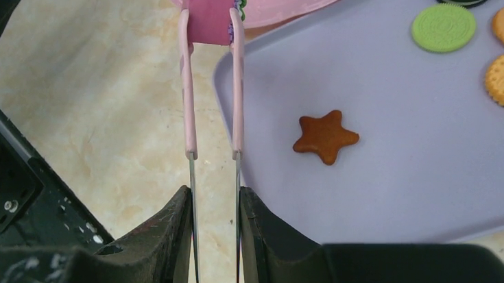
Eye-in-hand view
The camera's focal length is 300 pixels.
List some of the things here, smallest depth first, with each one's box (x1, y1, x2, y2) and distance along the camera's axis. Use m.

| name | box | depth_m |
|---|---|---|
| brown star cookie | [293, 110, 359, 165] | 0.240 |
| green round cookie | [411, 3, 477, 53] | 0.240 |

